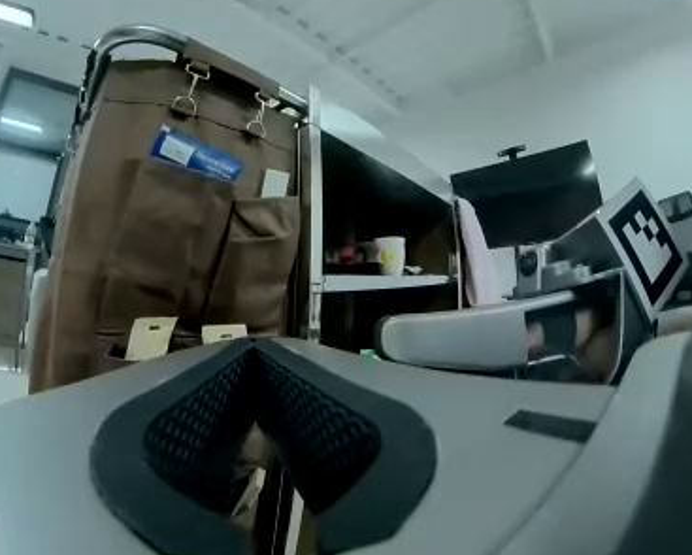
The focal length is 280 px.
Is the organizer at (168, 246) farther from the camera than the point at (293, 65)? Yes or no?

no

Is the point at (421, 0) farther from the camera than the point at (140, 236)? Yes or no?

yes

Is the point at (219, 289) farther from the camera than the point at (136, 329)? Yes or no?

yes

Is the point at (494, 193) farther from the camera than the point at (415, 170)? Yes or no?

yes

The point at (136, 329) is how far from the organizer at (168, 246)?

~3.3 inches

